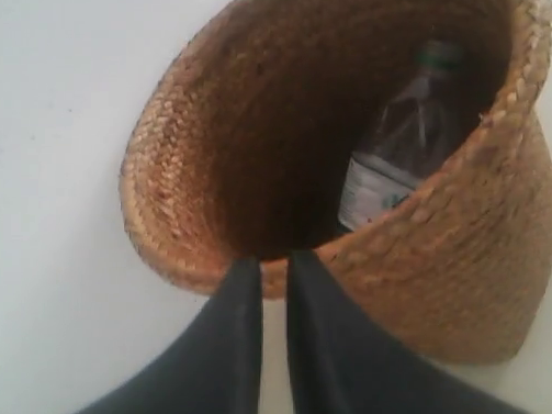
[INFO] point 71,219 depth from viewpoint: 15.3 in
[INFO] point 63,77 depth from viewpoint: 13.5 in
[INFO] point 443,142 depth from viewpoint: 14.6 in
